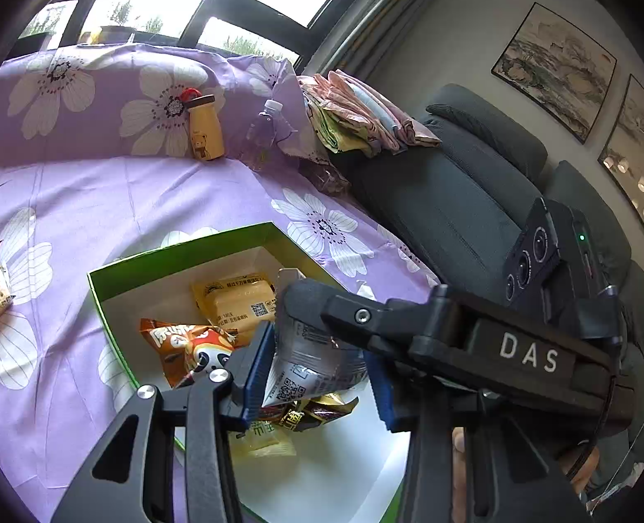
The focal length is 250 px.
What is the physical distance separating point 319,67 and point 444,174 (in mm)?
913

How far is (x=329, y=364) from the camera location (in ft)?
0.383

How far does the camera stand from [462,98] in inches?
30.02

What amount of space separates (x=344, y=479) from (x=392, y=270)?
0.433 m

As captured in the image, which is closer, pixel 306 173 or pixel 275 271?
pixel 275 271

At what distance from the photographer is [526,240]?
0.107m

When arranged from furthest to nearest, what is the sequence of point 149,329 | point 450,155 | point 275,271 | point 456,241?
1. point 450,155
2. point 456,241
3. point 275,271
4. point 149,329

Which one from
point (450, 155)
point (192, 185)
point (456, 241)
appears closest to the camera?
point (192, 185)

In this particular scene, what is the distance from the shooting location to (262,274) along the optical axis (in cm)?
26.3

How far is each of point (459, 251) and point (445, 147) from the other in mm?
405

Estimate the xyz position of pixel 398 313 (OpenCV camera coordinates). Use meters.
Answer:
(0.022, 0.015, 0.069)

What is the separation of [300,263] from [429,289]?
412 millimetres

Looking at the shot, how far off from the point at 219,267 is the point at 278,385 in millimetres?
156

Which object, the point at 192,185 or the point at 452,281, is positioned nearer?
the point at 192,185

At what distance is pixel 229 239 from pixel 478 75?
1.332 meters

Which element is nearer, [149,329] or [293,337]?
[293,337]

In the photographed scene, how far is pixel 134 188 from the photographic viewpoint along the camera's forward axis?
28.0 centimetres

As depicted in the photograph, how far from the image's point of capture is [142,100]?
0.318m

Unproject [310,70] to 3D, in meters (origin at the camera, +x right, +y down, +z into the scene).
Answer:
(-0.065, -1.046, 1.097)

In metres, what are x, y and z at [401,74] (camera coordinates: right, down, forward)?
(0.417, -0.981, 1.015)

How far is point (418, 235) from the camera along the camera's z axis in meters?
0.694

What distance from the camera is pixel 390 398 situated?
6.9cm

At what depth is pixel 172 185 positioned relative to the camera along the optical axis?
1.055 feet
